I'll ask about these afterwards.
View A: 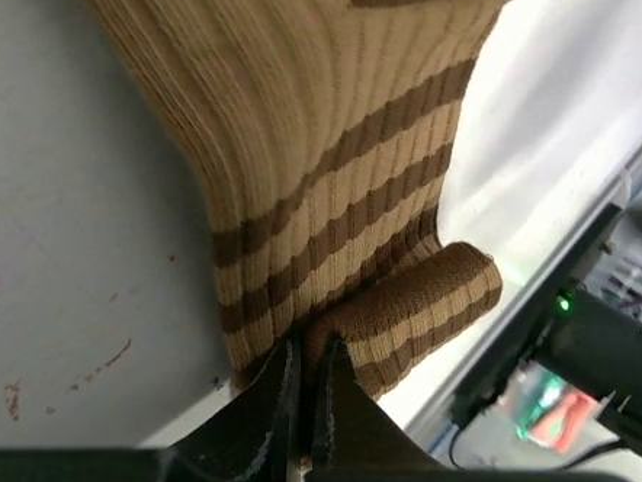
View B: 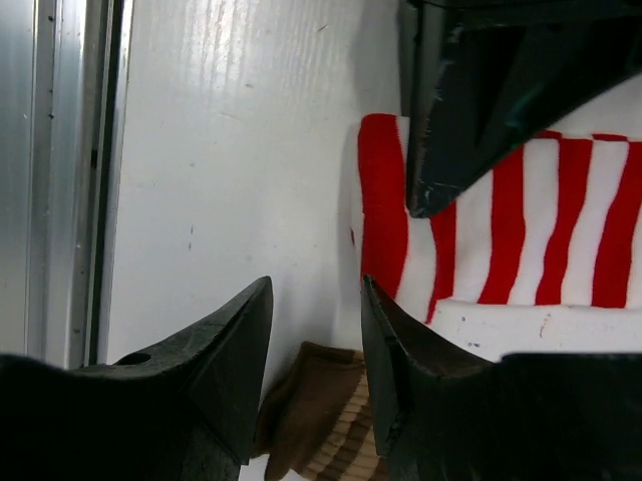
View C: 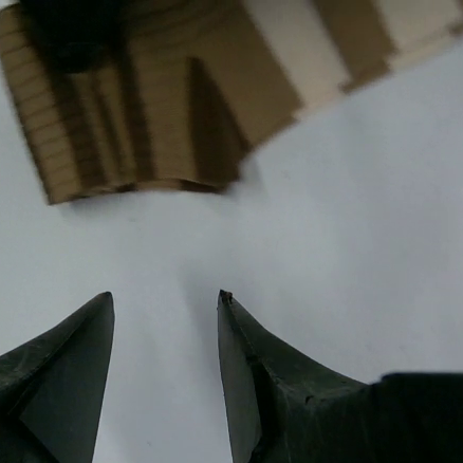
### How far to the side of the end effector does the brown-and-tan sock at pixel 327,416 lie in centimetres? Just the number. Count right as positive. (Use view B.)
0.5

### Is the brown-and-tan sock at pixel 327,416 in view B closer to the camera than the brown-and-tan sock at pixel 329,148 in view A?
no

